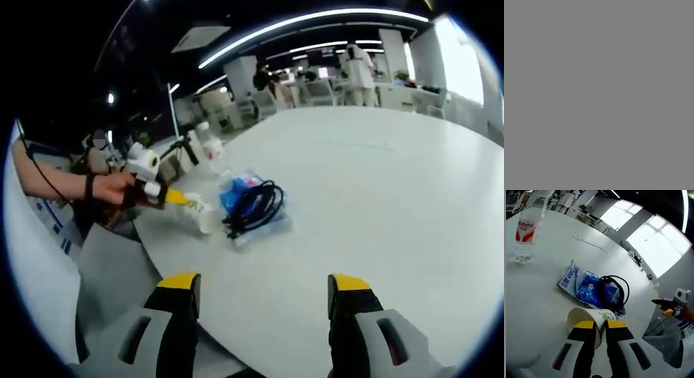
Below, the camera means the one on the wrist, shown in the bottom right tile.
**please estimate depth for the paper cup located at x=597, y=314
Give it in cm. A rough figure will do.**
roughly 12 centimeters

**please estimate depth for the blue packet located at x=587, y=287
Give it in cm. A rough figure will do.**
roughly 21 centimeters

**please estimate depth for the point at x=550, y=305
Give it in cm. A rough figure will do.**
roughly 14 centimeters

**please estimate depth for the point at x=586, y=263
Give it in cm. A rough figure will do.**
roughly 31 centimeters

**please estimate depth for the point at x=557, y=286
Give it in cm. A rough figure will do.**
roughly 17 centimeters

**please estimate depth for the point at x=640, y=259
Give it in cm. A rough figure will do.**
roughly 160 centimeters

